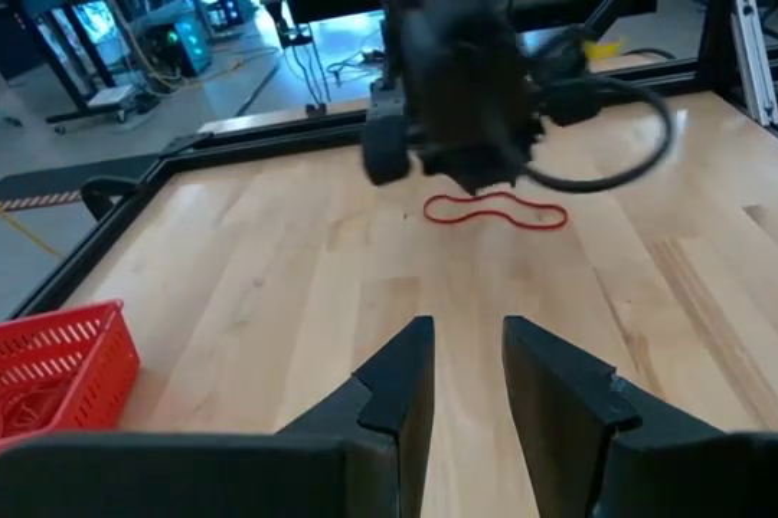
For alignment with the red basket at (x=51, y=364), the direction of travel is left.
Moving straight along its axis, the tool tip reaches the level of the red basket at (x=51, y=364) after 207mm.
